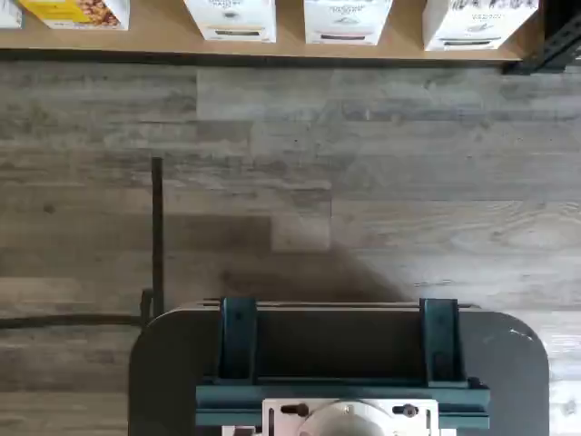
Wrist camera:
What is the Euclidean distance between the spot at (x=499, y=344) and the spot at (x=209, y=260), in cm? Reply in plain English.
The estimated distance from the spot at (x=209, y=260) to the spot at (x=499, y=344) is 53.5 centimetres.
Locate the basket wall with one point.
I'd need a view that shows the basket wall, and this one doesn't.
How far back from the lens is the spot at (x=45, y=93), in cm? Reply in plain English.
The camera sees the spot at (x=45, y=93) at a depth of 100.5 centimetres.
please estimate depth for the shelf board seen at (x=154, y=35)
Give it in cm. Reply in plain English.
The camera depth at the shelf board seen at (x=154, y=35) is 92.6 centimetres.
